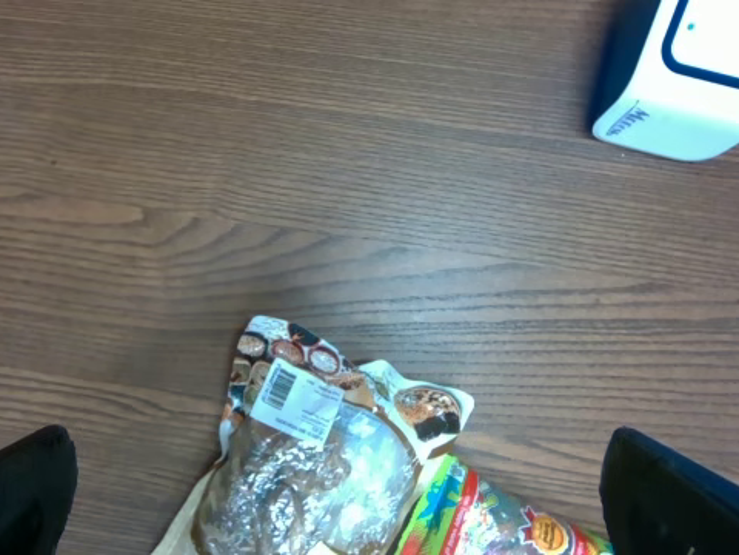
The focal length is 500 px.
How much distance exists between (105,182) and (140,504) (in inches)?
8.76

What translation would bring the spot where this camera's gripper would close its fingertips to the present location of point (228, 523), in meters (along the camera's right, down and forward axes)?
(-0.079, 0.117, 0.205)

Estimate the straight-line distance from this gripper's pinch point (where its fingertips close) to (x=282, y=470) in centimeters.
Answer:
22.2

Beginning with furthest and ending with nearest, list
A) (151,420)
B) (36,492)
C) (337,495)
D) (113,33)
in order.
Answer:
(113,33) → (151,420) → (337,495) → (36,492)

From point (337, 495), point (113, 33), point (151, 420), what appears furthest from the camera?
point (113, 33)

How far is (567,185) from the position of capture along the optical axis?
36.8cm

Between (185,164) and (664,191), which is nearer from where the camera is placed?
(185,164)

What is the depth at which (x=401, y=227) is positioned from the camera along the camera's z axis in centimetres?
35.5

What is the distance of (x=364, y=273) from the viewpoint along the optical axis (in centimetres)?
35.0

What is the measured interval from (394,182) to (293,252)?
8.7 centimetres

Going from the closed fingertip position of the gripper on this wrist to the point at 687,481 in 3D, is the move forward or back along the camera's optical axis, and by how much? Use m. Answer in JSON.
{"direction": "back", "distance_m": 0.022}

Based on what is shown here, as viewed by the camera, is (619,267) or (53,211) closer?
(53,211)

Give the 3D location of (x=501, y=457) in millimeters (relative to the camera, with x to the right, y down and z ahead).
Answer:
(89, 122, 346)

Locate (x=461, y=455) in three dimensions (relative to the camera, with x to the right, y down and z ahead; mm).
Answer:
(62, 121, 344)

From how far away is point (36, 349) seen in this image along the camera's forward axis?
12.81 inches

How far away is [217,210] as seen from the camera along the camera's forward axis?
345 mm

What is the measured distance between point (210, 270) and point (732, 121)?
0.345 meters

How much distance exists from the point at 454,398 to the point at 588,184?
0.184 meters

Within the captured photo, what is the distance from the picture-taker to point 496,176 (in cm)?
36.4

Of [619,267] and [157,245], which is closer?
[157,245]

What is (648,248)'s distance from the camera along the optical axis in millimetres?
369

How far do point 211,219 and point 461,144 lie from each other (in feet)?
0.608

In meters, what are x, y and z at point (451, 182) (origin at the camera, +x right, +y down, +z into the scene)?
(0.058, -0.067, 0.361)

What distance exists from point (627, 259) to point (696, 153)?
85 millimetres

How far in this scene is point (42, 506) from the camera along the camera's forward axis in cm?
8.0

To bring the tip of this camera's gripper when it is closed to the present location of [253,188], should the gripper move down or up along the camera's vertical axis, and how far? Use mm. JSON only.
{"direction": "up", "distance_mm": 97}

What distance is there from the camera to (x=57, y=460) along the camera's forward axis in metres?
0.085
